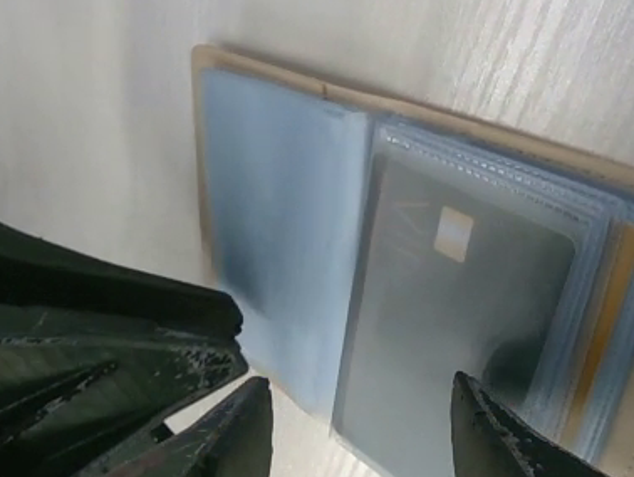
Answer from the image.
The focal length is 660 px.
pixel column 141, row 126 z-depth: 25.4 centimetres
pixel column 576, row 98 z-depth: 12.8 centimetres
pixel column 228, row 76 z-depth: 20.1 centimetres
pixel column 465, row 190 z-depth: 14.5 centimetres
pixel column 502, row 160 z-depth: 13.8 centimetres
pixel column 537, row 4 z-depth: 13.0 centimetres
